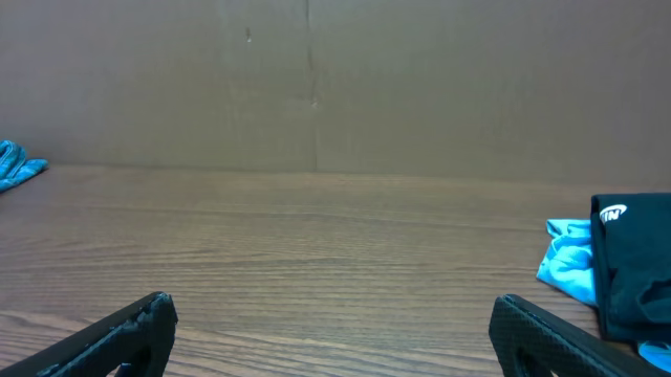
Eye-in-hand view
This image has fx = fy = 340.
How much space is there between your fingertips and the black T-shirt near x=634, y=263?
33.2 centimetres
How much space is there between your fingertips and the light-blue tee near x=566, y=263?
36.8 centimetres
